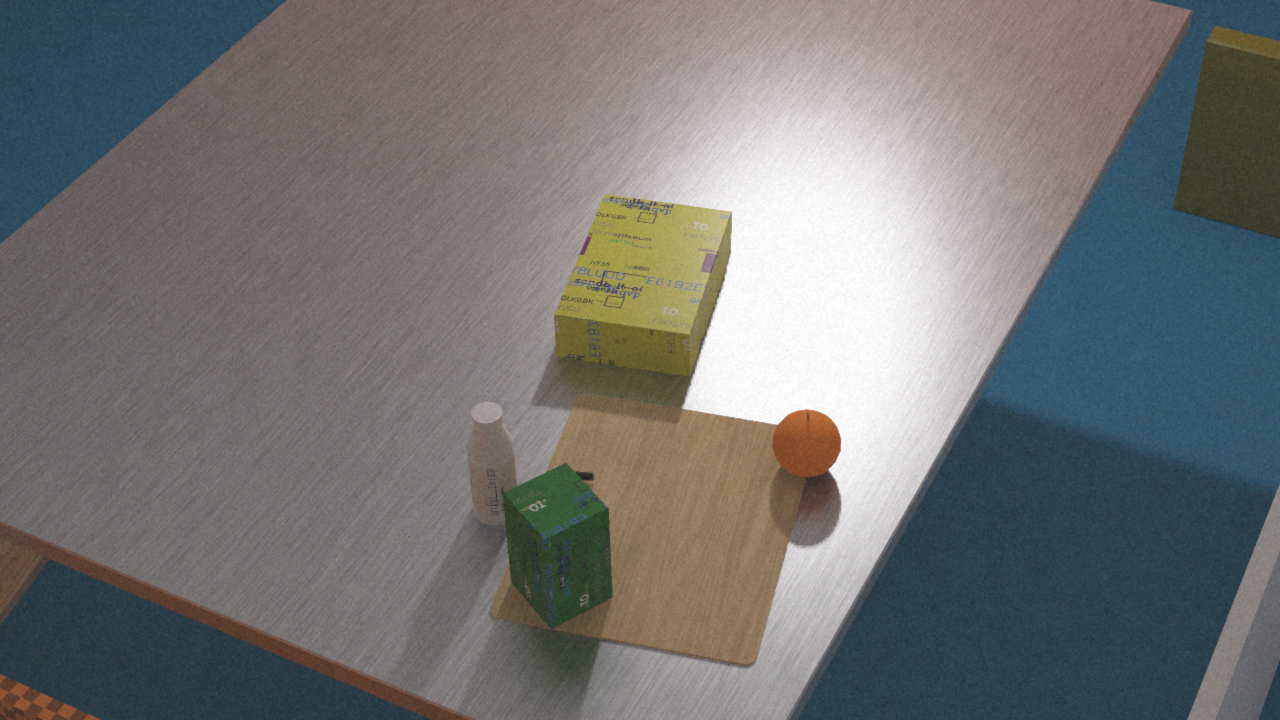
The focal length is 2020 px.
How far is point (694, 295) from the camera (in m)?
2.173
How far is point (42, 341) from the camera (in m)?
2.232
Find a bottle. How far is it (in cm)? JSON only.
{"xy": [490, 462], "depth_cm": 195.2}
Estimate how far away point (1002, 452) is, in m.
3.103
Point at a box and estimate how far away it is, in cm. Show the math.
Pixel: (644, 285)
Opposite edges: (571, 273), (716, 294)
Apparent size = √((716 − 571)² + (294 − 273)²) = 147 px
Actual size ≈ 16.0 cm
Depth = focal length × actual size / apparent size = 2020 × 16.0 / 147 = 219.9 cm
